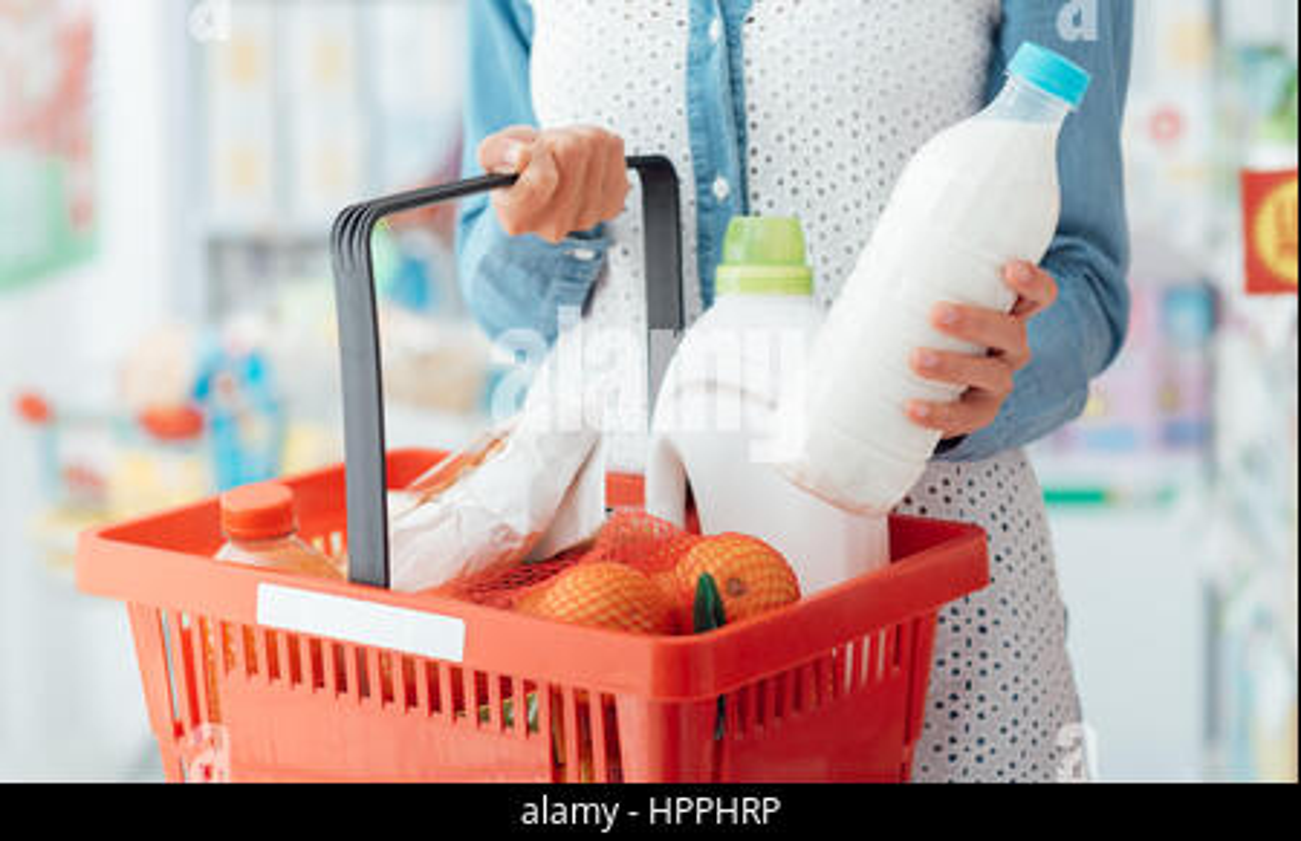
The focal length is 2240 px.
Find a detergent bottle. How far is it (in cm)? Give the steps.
Location: (741, 414)
Edge pixels: (732, 223), (805, 593)
Apparent size = sqrt((805 - 732)**2 + (593 - 223)**2) = 377 px
Physical size ~ 19.1 cm
Depth = focal length * physical size / apparent size = 2240 * 19.1 / 377 = 113.5 cm
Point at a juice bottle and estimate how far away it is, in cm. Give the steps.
Location: (264, 550)
Edge pixels: (212, 715), (284, 486)
Apparent size = sqrt((284 - 212)**2 + (715 - 486)**2) = 240 px
Physical size ~ 12.4 cm
Depth = focal length * physical size / apparent size = 2240 * 12.4 / 240 = 115.7 cm
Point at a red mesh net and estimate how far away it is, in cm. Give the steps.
Location: (605, 547)
Edge pixels: (446, 593), (695, 536)
Apparent size = sqrt((695 - 446)**2 + (593 - 536)**2) = 255 px
Physical size ~ 13.2 cm
Depth = focal length * physical size / apparent size = 2240 * 13.2 / 255 = 116.0 cm
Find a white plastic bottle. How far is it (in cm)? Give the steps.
Location: (926, 270)
Edge pixels: (816, 489), (1059, 56)
Apparent size = sqrt((1059 - 816)**2 + (489 - 56)**2) = 497 px
Physical size ~ 23.1 cm
Depth = focal length * physical size / apparent size = 2240 * 23.1 / 497 = 104.1 cm
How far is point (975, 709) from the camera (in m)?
1.367
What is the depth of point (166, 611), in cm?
116.6
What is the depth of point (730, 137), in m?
1.363
